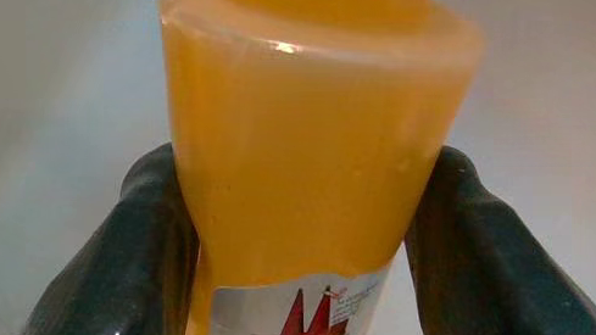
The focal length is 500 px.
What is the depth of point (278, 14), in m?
0.060
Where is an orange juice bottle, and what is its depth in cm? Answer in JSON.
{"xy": [321, 72], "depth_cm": 5.8}
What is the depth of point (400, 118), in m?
0.065
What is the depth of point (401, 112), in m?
0.065
